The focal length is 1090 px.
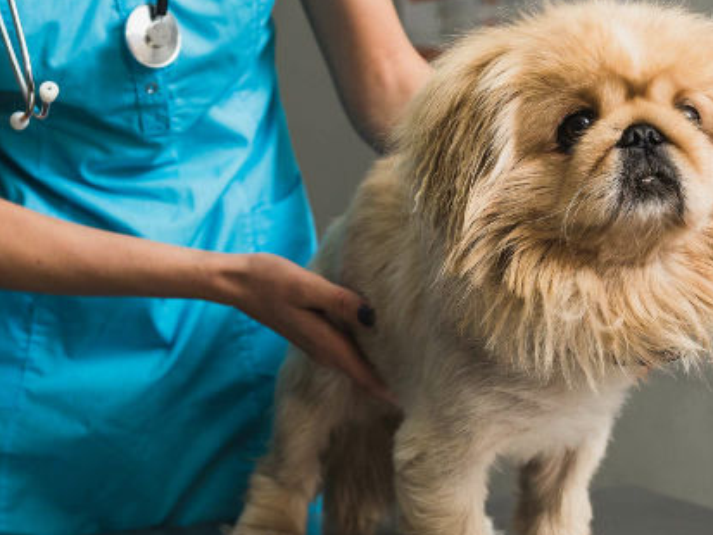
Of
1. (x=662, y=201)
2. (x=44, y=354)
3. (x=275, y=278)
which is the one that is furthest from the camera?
(x=44, y=354)

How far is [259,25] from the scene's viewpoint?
1.32m

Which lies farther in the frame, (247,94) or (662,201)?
(247,94)

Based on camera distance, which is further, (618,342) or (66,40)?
(66,40)

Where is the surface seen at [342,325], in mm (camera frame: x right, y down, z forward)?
(-14, 60, 1127)

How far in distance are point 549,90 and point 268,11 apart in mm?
528

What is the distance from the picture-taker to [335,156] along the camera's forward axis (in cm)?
329

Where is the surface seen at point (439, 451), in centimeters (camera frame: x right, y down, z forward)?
(7, 17, 98)

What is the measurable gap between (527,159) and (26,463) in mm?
761

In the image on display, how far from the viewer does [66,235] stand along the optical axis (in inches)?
44.6

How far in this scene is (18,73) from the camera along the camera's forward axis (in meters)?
1.13

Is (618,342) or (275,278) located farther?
(275,278)

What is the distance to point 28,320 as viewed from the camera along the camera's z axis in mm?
1305

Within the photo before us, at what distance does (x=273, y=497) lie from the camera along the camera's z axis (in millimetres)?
1210

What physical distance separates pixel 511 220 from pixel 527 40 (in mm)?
154

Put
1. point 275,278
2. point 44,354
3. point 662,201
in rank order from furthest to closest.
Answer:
point 44,354, point 275,278, point 662,201

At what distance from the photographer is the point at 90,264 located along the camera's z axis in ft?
3.71

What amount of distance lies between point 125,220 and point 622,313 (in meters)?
0.63

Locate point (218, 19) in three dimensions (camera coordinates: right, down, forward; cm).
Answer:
(-16, -29, 127)

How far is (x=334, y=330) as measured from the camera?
111 cm

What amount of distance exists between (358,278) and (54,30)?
0.43 m

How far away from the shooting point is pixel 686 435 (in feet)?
7.26

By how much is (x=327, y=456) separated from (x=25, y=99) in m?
0.53
